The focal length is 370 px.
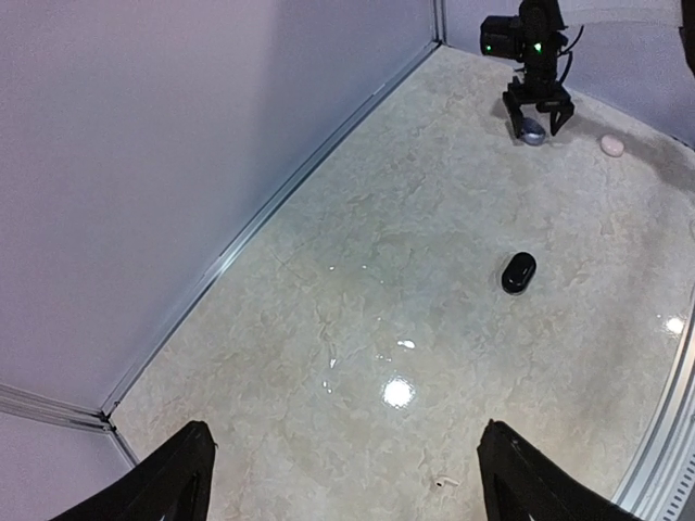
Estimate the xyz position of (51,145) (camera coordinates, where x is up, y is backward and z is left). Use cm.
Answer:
(12.9, -32.7, 34.4)

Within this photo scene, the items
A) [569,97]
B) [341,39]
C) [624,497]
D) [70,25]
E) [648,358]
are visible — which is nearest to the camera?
[70,25]

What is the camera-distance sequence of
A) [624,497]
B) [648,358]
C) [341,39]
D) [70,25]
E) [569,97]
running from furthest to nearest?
[341,39]
[569,97]
[648,358]
[624,497]
[70,25]

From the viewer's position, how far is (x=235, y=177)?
59.2 centimetres

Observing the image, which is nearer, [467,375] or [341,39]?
[467,375]

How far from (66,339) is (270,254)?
0.371 m

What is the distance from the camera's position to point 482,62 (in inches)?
29.69

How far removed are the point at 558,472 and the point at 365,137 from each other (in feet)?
2.294

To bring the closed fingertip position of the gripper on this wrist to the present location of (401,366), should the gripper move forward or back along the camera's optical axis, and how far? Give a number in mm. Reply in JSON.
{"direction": "forward", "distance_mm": 396}

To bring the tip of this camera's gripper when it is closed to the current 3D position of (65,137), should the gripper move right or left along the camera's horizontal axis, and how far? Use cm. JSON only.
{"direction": "left", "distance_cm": 33.1}

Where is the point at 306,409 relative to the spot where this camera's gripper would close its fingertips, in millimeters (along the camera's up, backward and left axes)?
(-162, -393, 53)

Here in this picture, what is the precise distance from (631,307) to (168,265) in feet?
2.411

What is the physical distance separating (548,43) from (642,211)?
33.0 cm

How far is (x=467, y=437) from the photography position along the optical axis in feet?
1.385

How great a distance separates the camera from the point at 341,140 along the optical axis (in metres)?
0.712

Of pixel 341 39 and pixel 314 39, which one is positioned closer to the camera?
pixel 314 39

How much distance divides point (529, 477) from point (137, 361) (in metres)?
0.668

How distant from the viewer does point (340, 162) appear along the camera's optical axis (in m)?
0.685

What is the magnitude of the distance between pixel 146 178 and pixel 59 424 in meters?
0.448

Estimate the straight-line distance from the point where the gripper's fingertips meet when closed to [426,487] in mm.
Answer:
409

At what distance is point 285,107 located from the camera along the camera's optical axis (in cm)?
60.0

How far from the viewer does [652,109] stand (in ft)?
1.830

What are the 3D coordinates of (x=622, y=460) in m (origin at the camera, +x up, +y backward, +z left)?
(-0.276, -0.347, -0.375)

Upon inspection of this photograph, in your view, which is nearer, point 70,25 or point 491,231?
point 70,25

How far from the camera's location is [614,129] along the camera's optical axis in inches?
23.33

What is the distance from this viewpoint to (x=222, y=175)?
56.9 centimetres

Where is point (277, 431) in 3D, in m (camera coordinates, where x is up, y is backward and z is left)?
(-0.248, -0.478, 0.095)
